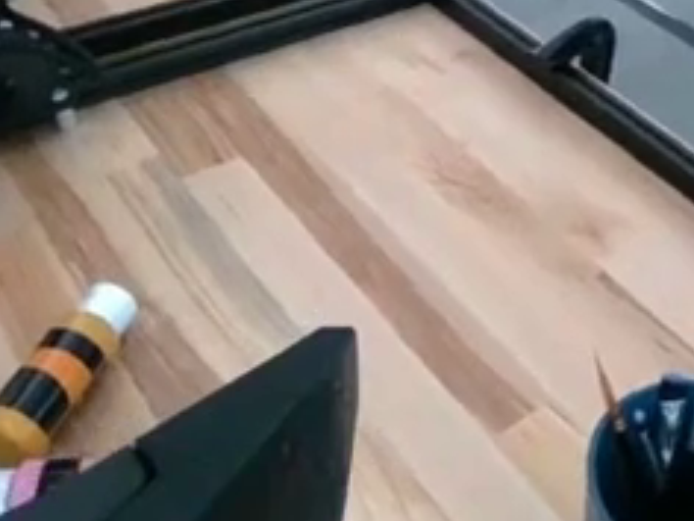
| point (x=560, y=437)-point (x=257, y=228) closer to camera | point (x=560, y=437) |
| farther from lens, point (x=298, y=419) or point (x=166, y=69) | point (x=166, y=69) |
